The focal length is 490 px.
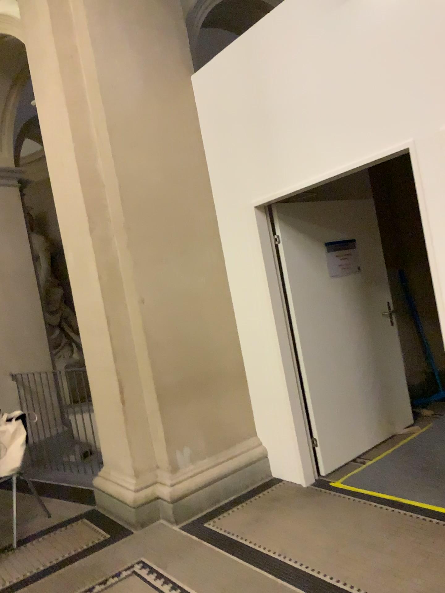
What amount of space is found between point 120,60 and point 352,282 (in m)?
2.47

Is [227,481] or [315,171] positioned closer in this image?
[315,171]

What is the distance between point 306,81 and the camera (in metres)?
2.94

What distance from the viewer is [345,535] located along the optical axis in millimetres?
2676

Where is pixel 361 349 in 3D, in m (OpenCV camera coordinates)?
(1.17, 0.50, 4.09)

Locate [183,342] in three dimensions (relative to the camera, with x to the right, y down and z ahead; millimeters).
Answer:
(-278, 383, 3570)

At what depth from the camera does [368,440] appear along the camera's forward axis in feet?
13.1

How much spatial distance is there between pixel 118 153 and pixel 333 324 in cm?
208

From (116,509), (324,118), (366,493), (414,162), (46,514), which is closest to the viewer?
(414,162)

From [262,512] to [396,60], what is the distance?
2714 millimetres

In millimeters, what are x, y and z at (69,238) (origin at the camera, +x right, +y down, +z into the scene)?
(-1121, -380, 3635)

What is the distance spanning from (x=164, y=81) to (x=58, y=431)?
3369 millimetres

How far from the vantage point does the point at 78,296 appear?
3594 millimetres

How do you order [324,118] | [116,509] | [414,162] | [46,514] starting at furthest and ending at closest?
[46,514], [116,509], [324,118], [414,162]

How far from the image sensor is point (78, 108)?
347cm

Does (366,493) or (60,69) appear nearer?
(366,493)

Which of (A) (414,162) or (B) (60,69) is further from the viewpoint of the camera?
(B) (60,69)

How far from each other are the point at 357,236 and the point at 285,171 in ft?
4.27

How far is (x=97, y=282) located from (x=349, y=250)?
207 cm

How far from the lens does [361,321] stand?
13.6 ft

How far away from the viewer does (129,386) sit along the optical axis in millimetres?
3432

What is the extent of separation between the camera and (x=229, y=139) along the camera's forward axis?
3.55 metres

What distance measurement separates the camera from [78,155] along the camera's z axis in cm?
348
